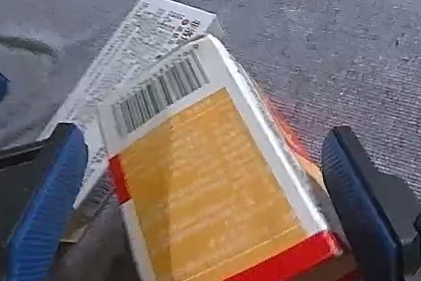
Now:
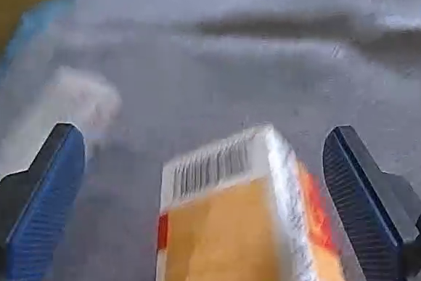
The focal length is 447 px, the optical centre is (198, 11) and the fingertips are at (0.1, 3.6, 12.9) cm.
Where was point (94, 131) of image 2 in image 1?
[53, 34]
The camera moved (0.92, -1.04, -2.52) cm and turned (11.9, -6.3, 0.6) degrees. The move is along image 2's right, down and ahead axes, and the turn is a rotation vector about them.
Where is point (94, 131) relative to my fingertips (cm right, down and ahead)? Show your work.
Match in image 1: (53, 34)
Lens distortion: small
With the camera's turn undone = (53, 34) rotated by (-11.9, 6.3, -0.6) degrees = (103, 129)
Disparity in x = 103 - 94 = 9 px, too small to triangulate
Depth by eye ~ 20.4 cm
Right of the camera ~ -4.9 cm
Down from the camera ~ 5.7 cm
Offset = (right, down, depth) - fingertips = (-4.9, 5.7, 20.4) - (0.1, 3.6, 12.9) = (-5.0, 2.1, 7.5) cm
Would the fingertips close on that exact spot? no
